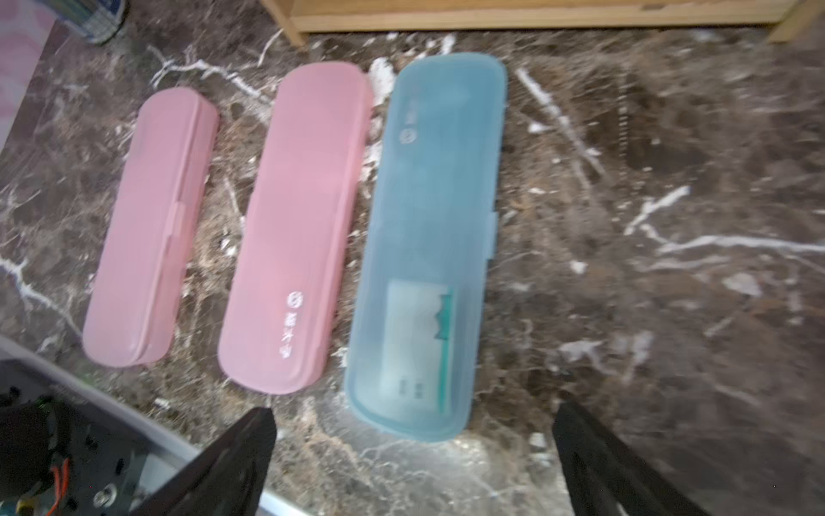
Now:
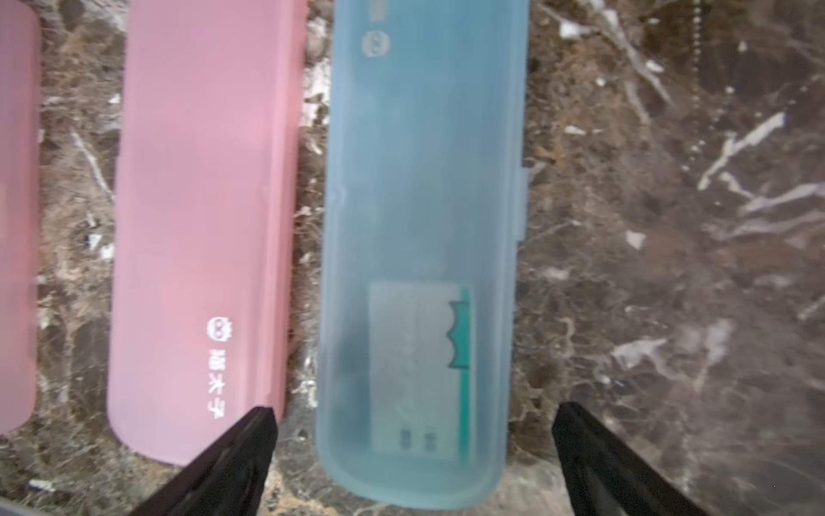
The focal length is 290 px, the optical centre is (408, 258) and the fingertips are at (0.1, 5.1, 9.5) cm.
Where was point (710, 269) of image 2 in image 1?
[634, 292]
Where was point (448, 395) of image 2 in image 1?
[433, 358]
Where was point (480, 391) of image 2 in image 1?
[455, 358]
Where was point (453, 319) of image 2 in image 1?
[440, 306]
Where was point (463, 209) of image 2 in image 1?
[453, 236]
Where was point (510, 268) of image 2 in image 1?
[482, 276]
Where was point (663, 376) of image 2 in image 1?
[599, 370]
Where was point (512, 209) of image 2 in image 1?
[484, 238]
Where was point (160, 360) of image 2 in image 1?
[255, 317]
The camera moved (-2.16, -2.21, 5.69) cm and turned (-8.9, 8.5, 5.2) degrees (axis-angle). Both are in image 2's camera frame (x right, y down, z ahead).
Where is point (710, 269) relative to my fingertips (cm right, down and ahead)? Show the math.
Match in image 1: (634, 292)
Lens distortion: small
Without the rotation = (634, 292) rotated by (8.9, -8.5, -5.2) degrees = (571, 229)
Shift in x = 571 - 710 = -139 px
Pixels from centre = 571 - 408 = 163 px
Depth = (focal length * move right - pixels from centre * move ahead) / shift = (290 * (-2.16) - 163 * 5.69) / (-139) = (-626.4 - 927.47) / (-139) = -1553.87 / (-139) = 11.2 cm
Right of the camera = (x - centre x) * depth / focal length = (710 - 408) * 11.2 / 290 = 11.7 cm
Down from the camera = (y - centre y) * depth / focal length = (269 - 258) * 11.2 / 290 = 0.4 cm
From the fingertips = (right, down, depth) - fingertips = (11.7, 0.4, 11.2) - (0.1, 5.1, 9.5) = (11.6, -4.7, 1.7) cm
Between the fingers? no
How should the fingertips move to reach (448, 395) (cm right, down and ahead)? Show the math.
Match in image 1: (433, 358)
Lens distortion: small
Without the rotation = (433, 358) rotated by (8.9, -8.5, -5.2) degrees = (396, 309)
Shift in y = 309 - 395 = -86 px
Pixels from centre = 309 - 258 = 51 px
Depth = (focal length * move down - pixels from centre * move ahead) / shift = (290 * (-2.21) - 51 * 5.69) / (-86) = (-640.9 - 290.19) / (-86) = -931.09 / (-86) = 10.8 cm
Right of the camera ≈ 1.5 cm
Down from the camera ≈ 4.7 cm
From the fingertips = (right, down, depth) - fingertips = (1.5, 4.7, 10.8) - (0.1, 5.1, 9.5) = (1.4, -0.4, 1.3) cm
Between the fingers? maybe
